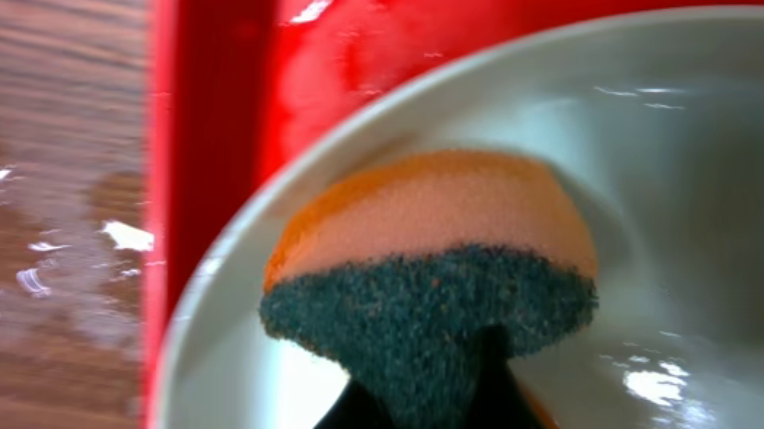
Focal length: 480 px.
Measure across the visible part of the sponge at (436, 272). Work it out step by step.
Physical size ≈ 5.0 cm
Edge pixels: (333, 359), (553, 175)
Size in the image = √((553 − 333)² + (359 − 175)²) = 287 px
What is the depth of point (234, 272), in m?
0.09
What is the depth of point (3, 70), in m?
0.09
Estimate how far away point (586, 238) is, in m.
0.09
